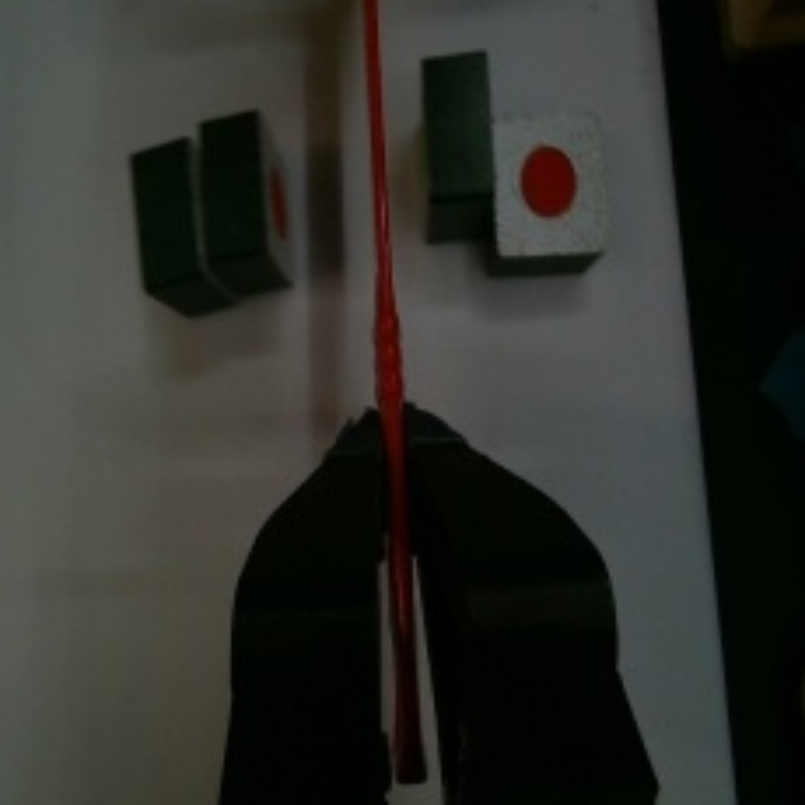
distance camera to the dark green block at 467,148: 18.2 centimetres
the dark green block at 467,148 width, estimated: 2.1 centimetres
